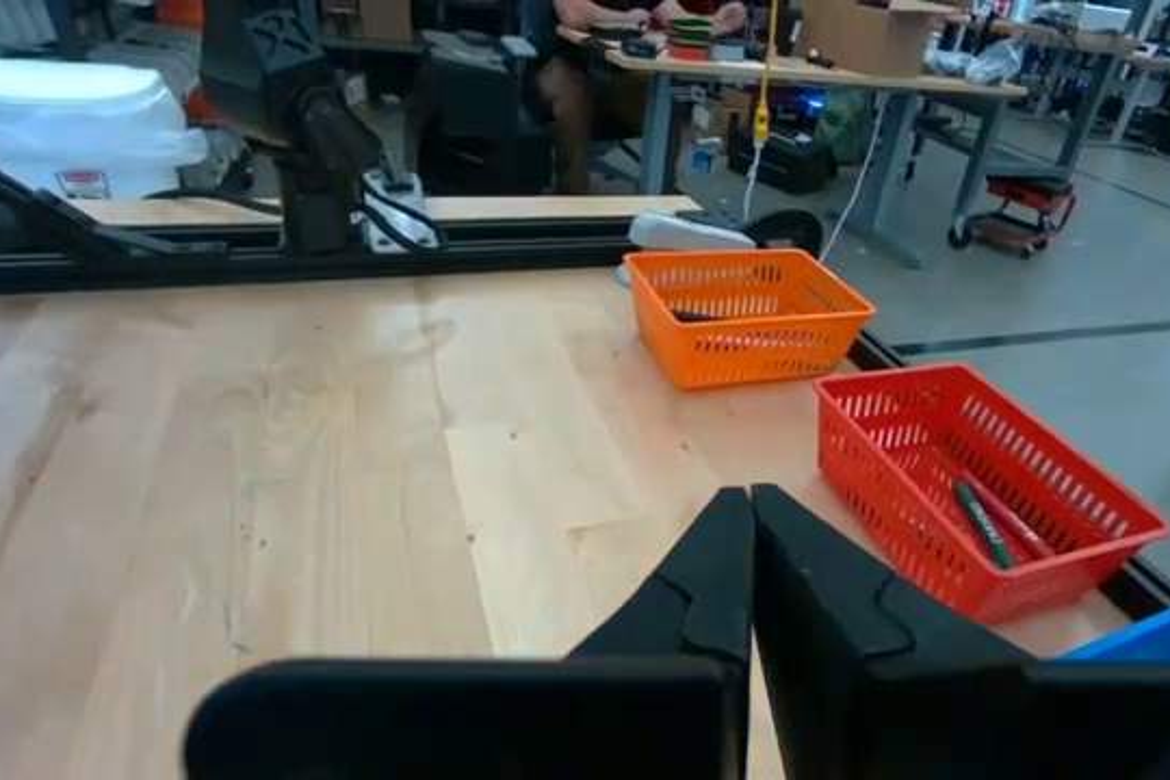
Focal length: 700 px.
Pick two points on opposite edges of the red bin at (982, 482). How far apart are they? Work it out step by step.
Real span ≈ 16.6 cm
Edges: (820, 381), (1091, 590)
Span in pixels = √((1091 − 820)² + (590 − 381)²) = 342 px
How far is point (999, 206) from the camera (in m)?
3.556
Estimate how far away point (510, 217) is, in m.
0.673
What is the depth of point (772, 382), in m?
0.493
